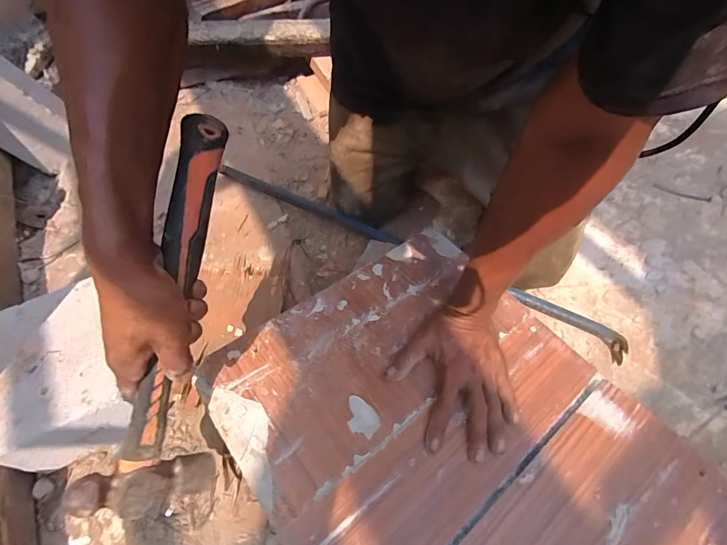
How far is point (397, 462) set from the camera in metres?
0.41

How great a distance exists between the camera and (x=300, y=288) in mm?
627

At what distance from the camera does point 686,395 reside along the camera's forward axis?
1.617 feet

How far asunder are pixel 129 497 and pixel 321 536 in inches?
6.86

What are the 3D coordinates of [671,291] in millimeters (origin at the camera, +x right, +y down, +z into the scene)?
(475, 29, 579)

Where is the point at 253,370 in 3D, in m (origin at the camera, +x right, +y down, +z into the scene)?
(-0.127, 0.113, 0.457)

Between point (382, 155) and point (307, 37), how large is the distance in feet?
1.63

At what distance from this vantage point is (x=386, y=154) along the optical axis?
57.1cm

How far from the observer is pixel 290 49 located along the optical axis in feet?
2.96

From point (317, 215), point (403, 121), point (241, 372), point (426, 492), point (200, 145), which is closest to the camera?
point (200, 145)

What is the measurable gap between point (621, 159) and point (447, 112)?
0.895 feet

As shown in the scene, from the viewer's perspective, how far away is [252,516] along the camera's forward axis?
1.481 ft

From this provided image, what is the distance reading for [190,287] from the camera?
14.35 inches

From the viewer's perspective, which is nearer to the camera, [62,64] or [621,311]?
[62,64]

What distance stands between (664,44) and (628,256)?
52.7 centimetres

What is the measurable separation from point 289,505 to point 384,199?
0.45 meters

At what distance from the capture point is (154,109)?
319 mm

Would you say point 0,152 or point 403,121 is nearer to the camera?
point 403,121

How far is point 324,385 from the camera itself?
455mm

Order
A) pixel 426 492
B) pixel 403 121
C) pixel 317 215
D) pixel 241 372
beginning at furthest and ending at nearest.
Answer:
1. pixel 317 215
2. pixel 403 121
3. pixel 241 372
4. pixel 426 492

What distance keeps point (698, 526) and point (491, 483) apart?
0.21 metres

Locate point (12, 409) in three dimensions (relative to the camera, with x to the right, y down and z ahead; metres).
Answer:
(-0.381, 0.150, 0.442)

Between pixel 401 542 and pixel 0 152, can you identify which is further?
pixel 0 152
